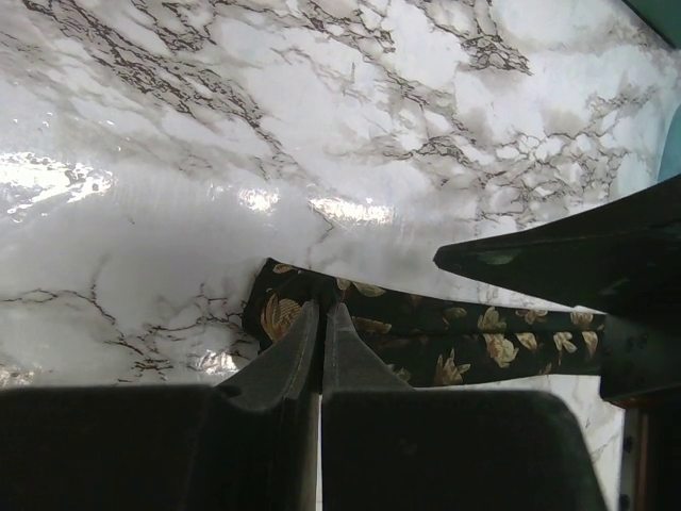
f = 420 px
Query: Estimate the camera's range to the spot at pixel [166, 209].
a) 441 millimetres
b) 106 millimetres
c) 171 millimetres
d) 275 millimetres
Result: c) 171 millimetres
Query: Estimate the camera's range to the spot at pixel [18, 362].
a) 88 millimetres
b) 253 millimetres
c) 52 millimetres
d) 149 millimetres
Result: d) 149 millimetres
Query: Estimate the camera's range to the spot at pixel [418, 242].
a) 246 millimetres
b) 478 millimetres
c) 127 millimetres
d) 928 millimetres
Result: a) 246 millimetres
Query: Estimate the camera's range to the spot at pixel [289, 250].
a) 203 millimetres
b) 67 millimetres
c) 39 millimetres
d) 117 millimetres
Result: a) 203 millimetres
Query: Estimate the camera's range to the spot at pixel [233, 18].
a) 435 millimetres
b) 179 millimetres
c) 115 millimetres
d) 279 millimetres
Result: b) 179 millimetres
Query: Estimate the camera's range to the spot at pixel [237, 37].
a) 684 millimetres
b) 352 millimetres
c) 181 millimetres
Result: c) 181 millimetres
